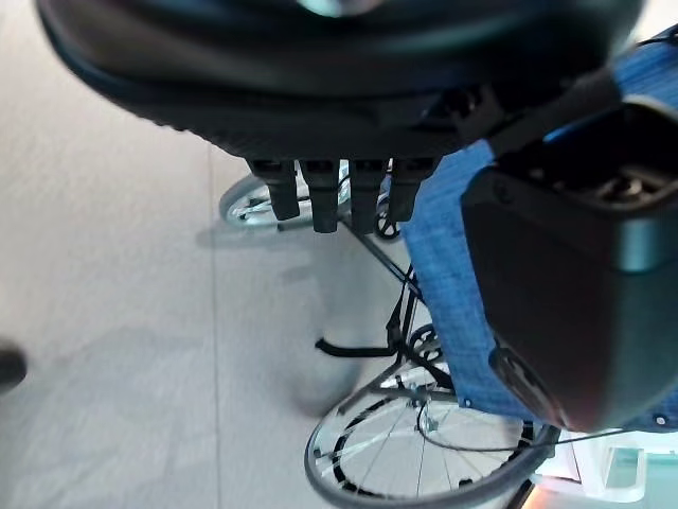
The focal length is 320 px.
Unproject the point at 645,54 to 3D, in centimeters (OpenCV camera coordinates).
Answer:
(31.0, -22.3, 34.1)

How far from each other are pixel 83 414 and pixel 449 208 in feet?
1.866

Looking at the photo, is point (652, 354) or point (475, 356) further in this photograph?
point (475, 356)

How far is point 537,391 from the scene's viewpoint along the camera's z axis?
73mm

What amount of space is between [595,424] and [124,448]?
559 mm

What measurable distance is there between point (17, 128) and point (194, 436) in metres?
0.489

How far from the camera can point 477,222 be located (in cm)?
6.3

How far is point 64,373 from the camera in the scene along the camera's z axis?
412mm

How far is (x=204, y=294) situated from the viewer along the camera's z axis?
1.816 feet

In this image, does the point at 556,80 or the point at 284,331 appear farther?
the point at 284,331

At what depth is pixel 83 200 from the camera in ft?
1.515

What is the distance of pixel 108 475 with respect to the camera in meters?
0.420

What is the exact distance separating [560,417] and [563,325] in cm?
2.7

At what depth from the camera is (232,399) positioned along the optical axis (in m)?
0.548

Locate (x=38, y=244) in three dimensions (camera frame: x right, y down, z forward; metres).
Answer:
(-0.407, -0.027, 0.419)

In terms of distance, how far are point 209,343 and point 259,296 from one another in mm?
122

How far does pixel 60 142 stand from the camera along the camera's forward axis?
0.455 m

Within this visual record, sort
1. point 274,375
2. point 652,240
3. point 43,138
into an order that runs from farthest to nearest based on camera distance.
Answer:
point 274,375 → point 43,138 → point 652,240

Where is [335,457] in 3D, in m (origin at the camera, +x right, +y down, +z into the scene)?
(-0.036, 0.375, 0.636)

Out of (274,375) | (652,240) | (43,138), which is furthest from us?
(274,375)

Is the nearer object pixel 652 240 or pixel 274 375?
pixel 652 240

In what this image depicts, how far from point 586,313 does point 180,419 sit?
1.886 feet

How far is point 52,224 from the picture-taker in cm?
43.3
